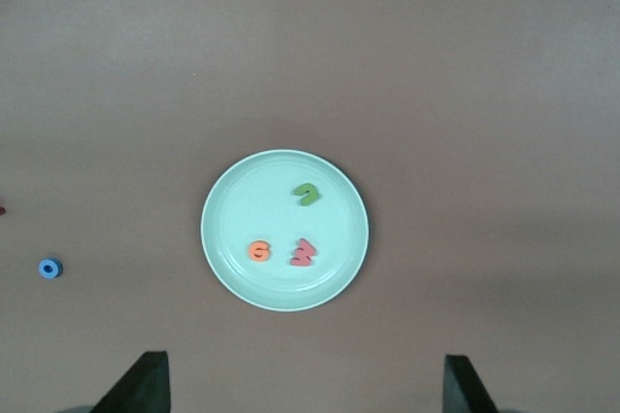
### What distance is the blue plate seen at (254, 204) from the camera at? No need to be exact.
Estimated at 57 cm.

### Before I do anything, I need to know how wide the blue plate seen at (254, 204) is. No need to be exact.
The blue plate seen at (254, 204): about 20 cm.

